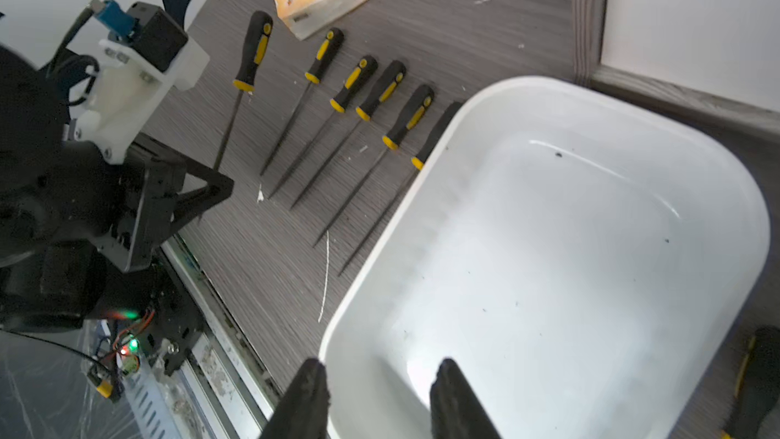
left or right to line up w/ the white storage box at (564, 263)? right
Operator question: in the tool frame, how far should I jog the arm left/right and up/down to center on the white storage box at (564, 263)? 11.7 centimetres to the right; 7.6 centimetres down
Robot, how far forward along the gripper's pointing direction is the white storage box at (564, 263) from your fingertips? 13.0 centimetres
